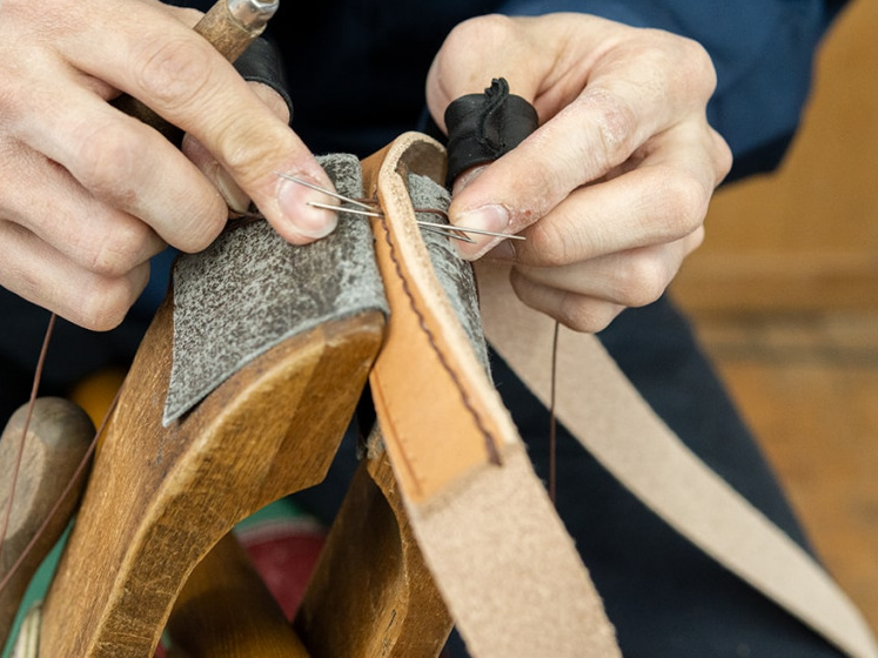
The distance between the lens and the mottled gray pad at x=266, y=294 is 0.449 m.
